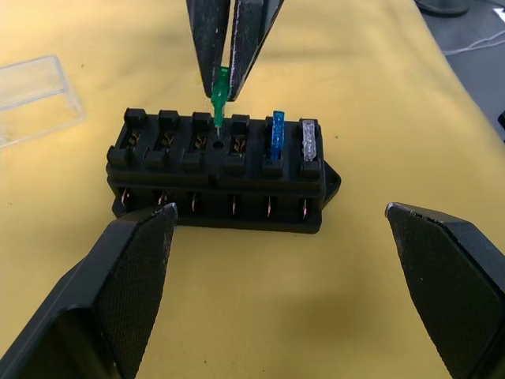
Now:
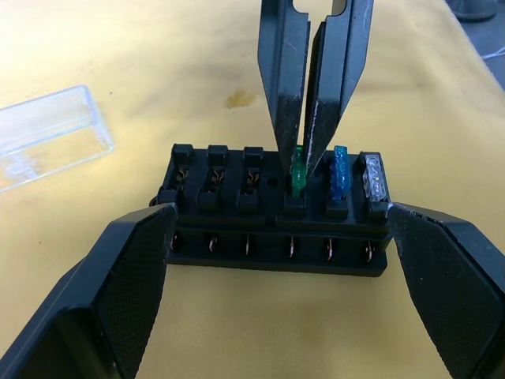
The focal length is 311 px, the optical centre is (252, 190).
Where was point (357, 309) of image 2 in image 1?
[293, 262]
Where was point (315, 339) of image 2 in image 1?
[253, 287]
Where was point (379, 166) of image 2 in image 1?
[314, 131]
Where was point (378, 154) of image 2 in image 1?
[315, 120]
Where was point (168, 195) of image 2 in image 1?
[118, 153]
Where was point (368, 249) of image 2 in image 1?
[304, 207]
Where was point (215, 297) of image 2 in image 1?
hidden
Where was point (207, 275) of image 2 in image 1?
hidden
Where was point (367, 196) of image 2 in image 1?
[302, 157]
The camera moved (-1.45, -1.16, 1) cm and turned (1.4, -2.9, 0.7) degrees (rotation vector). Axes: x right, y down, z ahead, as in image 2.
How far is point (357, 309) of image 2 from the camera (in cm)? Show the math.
Match in image 1: (293, 262)
Lens distortion: small
With the camera's turn undone = (293, 262) rotated by (-1.4, 2.9, -0.7) degrees = (310, 270)
Disparity in x = 310 - 357 = -47 px
Pixels from centre = 310 - 252 = 58 px
Depth = (focal length · move right - pixels from centre · move ahead) / disparity = (311 · (-1.45) - 58 · 1) / (-47) = (-450.95 - 58) / (-47) = -508.95 / (-47) = 10.8 cm
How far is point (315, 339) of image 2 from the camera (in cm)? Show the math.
Match in image 1: (253, 287)
Lens distortion: small
With the camera's turn undone = (253, 287) rotated by (-1.4, 2.9, -0.7) degrees = (270, 295)
Disparity in x = 270 - 315 = -45 px
Pixels from centre = 270 - 252 = 18 px
Depth = (focal length · move right - pixels from centre · move ahead) / disparity = (311 · (-1.45) - 18 · 1) / (-45) = (-450.95 - 18) / (-45) = -468.95 / (-45) = 10.4 cm
